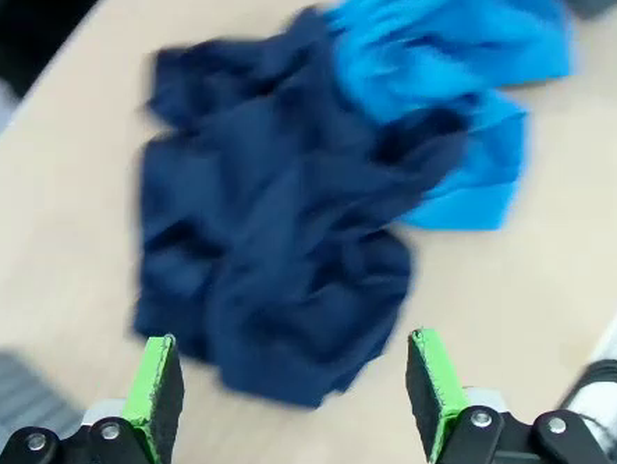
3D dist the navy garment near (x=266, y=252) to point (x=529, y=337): 26.5 centimetres.
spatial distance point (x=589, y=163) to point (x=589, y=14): 15.2 centimetres.
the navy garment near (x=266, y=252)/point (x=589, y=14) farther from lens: Point (x=589, y=14).
